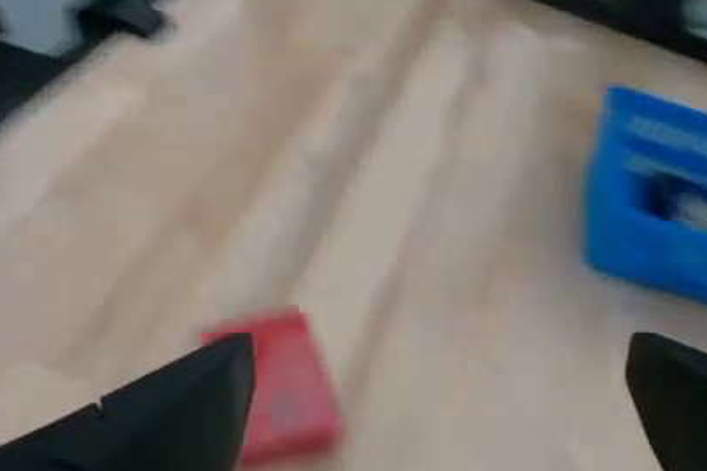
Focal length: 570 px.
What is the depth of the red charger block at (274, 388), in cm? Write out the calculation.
True span ≈ 5.7 cm
Edges: (254, 318), (295, 455)
Span in pixels = √((295 − 254)² + (455 − 318)²) = 143 px
Distance = focal length × true span ÷ span in pixels = 570 × 5.7 ÷ 143 = 22.7 cm
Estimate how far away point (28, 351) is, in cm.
23.6
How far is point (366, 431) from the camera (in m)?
0.245
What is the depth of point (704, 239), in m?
0.282
